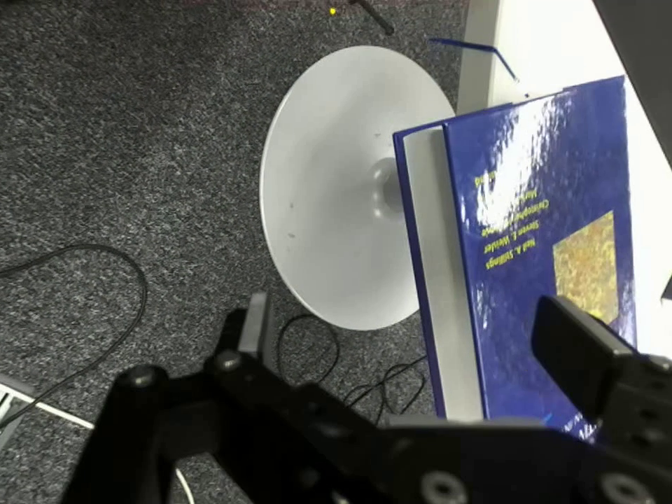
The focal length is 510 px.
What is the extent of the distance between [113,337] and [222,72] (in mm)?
499

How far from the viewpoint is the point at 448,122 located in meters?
0.225

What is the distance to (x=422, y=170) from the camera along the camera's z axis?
24.7 cm

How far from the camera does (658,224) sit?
1.557ft

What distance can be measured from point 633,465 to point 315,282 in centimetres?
91.1

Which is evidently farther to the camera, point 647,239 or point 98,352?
point 98,352

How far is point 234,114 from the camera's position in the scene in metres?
0.928

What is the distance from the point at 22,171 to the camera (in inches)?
29.01

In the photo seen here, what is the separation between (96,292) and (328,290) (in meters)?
0.421

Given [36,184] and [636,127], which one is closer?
[636,127]

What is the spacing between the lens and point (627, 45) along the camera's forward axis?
39.9 centimetres

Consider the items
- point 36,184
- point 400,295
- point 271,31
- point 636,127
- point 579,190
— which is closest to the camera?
point 579,190

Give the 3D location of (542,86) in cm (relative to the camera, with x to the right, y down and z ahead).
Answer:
(13.2, -10.6, 33.2)

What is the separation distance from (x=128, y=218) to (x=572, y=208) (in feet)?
2.351

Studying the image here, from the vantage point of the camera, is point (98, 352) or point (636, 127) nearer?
point (636, 127)

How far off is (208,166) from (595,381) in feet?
2.773

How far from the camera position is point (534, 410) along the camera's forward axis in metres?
0.292

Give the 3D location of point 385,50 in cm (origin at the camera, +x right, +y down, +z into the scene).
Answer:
(10.0, -41.2, 104.8)

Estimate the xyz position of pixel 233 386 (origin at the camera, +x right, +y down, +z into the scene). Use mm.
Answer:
(-21, 28, 104)

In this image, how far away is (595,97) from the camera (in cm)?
30.4

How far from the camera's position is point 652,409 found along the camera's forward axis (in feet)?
0.315

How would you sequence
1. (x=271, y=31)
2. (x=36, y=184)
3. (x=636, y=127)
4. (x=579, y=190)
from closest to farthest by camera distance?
1. (x=579, y=190)
2. (x=636, y=127)
3. (x=36, y=184)
4. (x=271, y=31)

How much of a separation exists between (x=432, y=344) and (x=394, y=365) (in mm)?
941
